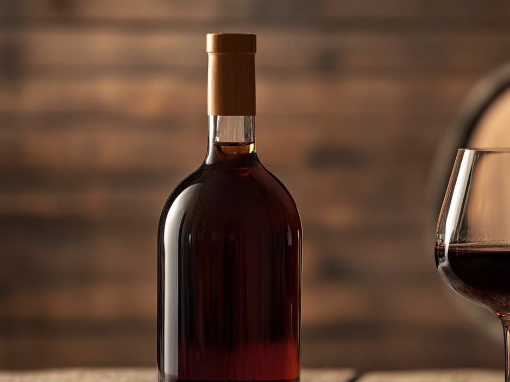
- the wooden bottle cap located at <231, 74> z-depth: 1.024 m
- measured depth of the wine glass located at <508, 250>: 1.040 m
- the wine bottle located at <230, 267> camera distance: 1.016 m
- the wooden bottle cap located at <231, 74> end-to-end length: 0.061 m
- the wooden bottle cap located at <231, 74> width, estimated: 0.034 m
